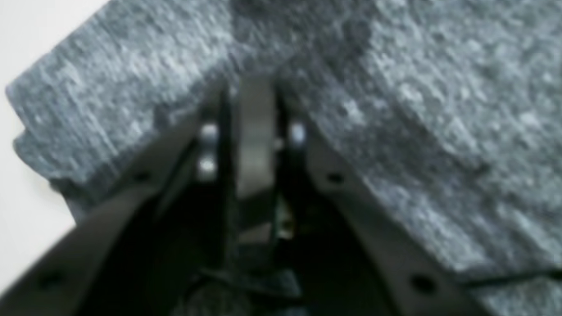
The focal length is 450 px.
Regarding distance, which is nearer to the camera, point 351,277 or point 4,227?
point 351,277

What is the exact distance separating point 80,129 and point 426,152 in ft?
0.38

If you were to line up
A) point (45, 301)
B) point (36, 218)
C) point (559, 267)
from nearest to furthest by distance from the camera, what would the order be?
1. point (45, 301)
2. point (559, 267)
3. point (36, 218)

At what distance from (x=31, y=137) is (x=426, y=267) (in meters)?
0.15

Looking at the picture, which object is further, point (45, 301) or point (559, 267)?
point (559, 267)

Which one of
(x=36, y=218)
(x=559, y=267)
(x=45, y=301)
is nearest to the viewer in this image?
(x=45, y=301)

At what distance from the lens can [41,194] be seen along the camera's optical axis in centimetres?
18.6

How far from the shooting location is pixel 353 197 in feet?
0.28

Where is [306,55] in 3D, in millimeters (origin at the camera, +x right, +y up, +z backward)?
(8, 32, -136)

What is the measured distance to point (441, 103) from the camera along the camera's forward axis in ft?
0.41

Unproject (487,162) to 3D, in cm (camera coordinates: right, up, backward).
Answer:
(5.7, -0.1, -12.7)

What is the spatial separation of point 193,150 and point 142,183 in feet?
0.05

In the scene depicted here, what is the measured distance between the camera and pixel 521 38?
0.12 m

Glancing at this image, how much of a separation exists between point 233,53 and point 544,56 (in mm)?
88

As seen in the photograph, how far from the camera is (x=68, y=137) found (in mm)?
156

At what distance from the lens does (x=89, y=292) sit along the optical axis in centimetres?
6.0

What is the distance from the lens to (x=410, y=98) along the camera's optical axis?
12.7cm

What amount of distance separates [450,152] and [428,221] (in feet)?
0.07

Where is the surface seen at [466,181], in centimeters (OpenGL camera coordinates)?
(5.2, -0.6, -13.0)

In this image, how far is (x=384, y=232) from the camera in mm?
76

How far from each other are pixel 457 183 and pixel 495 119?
20 millimetres

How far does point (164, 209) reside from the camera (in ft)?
0.27

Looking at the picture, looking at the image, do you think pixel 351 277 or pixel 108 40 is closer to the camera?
pixel 351 277
